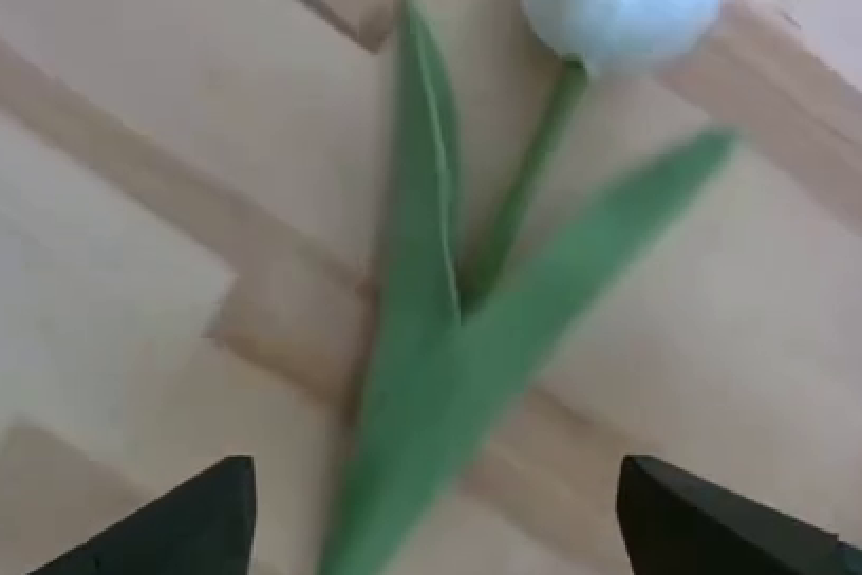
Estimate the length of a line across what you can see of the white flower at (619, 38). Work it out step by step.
Real size ≈ 2.4 cm
Edge pixels: (541, 38), (698, 38)
Size in the image = 698 - 541 = 157 px
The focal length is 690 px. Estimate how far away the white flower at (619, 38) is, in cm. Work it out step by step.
Depth = focal length · real size / size in the image = 690 · 2.4 / 157 = 10.5 cm
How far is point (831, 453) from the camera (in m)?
0.131
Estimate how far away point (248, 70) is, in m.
0.119
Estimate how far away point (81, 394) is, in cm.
12.6
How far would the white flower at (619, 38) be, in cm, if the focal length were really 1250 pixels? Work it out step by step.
Depth = focal length · real size / size in the image = 1250 · 2.4 / 157 = 19.1 cm
